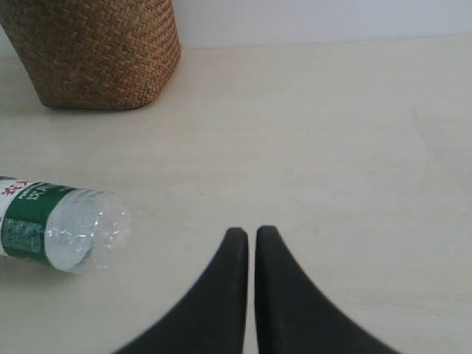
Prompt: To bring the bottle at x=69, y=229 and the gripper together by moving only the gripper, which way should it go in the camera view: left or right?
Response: Left

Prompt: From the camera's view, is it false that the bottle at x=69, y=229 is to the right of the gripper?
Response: Yes

